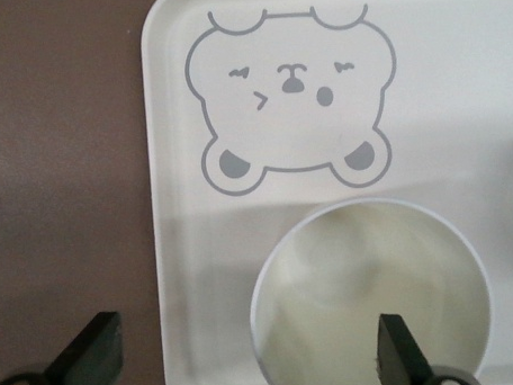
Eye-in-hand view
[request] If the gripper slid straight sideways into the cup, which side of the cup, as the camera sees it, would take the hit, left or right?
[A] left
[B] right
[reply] [A]
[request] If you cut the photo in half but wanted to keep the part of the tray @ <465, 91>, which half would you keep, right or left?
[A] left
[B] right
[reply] [B]
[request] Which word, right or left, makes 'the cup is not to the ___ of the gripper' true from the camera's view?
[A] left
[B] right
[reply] [A]
